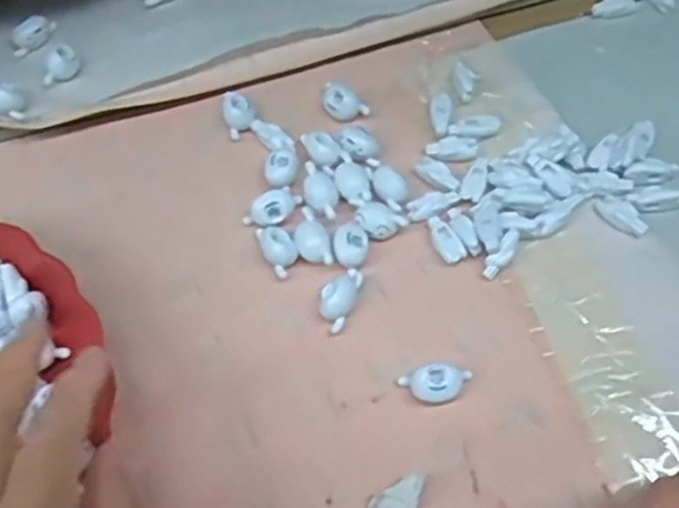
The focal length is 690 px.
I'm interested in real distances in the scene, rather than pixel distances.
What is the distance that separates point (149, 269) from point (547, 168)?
221mm

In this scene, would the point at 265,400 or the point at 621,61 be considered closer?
the point at 265,400

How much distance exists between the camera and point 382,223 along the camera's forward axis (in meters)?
0.363

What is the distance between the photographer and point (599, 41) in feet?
1.415

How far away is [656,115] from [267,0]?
0.250 metres

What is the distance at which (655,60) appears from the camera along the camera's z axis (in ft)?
1.388

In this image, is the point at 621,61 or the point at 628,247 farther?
the point at 621,61

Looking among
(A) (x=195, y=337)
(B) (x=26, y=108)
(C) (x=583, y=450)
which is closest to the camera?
(C) (x=583, y=450)

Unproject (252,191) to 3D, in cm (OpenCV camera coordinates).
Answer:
(-5.0, -3.6, 39.2)

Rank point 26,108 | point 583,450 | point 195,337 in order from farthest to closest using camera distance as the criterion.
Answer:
point 26,108 → point 195,337 → point 583,450

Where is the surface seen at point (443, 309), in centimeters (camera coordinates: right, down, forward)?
(5.3, 2.8, 35.2)

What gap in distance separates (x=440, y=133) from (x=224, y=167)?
0.419 feet

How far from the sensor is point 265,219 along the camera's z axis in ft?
1.228

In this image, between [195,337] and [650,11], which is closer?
[195,337]

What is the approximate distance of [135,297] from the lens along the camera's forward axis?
1.201 feet

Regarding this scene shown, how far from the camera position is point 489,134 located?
39.4 centimetres

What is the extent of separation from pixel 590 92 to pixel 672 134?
2.06 inches

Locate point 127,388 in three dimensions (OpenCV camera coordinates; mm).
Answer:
(-106, 67, 341)

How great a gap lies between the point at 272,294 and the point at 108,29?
217mm

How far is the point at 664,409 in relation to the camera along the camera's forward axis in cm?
31.7

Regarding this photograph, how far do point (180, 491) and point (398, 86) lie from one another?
10.55 inches

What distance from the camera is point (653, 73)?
0.420 meters

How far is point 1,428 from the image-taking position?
218mm
